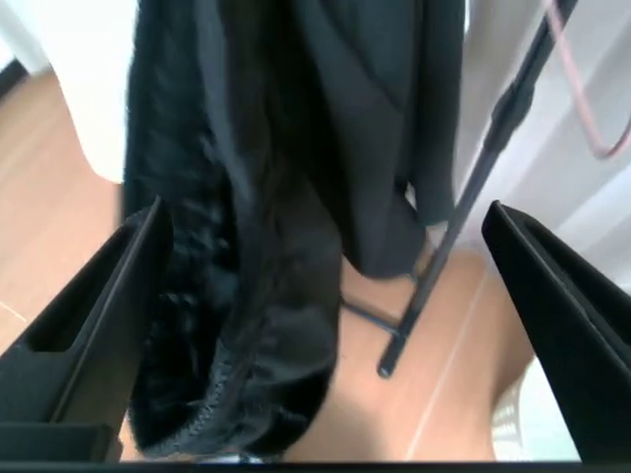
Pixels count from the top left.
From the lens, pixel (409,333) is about 115 centimeters away.
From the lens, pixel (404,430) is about 108 centimeters away.
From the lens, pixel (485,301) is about 121 centimeters away.
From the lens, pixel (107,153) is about 52 centimeters away.
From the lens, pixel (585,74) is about 67 centimeters away.
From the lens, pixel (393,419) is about 109 centimeters away.
